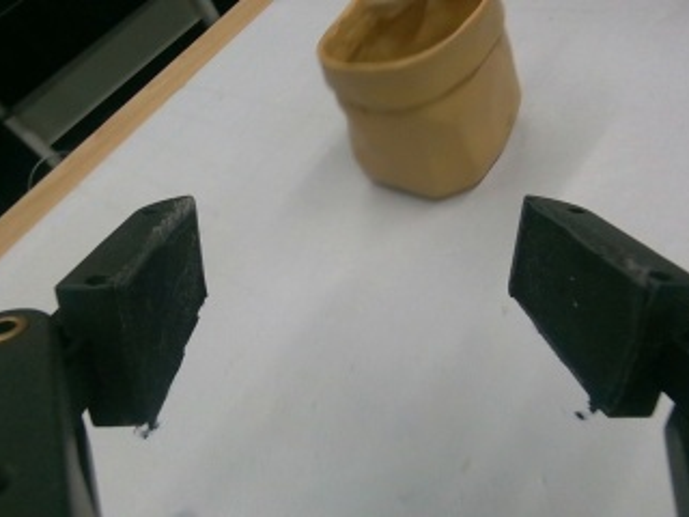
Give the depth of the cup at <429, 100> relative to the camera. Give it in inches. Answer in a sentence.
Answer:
The z-distance from the camera to the cup at <429, 100> is 6.9 inches.
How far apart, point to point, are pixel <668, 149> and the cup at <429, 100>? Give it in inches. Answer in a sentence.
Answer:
A straight line from pixel <668, 149> to the cup at <429, 100> would be 4.3 inches long.
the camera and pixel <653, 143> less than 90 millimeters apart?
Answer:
no
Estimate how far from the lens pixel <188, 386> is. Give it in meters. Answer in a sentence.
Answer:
The distance from the camera to pixel <188, 386> is 0.207 meters.
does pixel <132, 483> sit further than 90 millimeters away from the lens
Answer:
yes
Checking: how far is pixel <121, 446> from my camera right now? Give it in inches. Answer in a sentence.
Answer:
Looking through the camera, pixel <121, 446> is about 7.9 inches away.
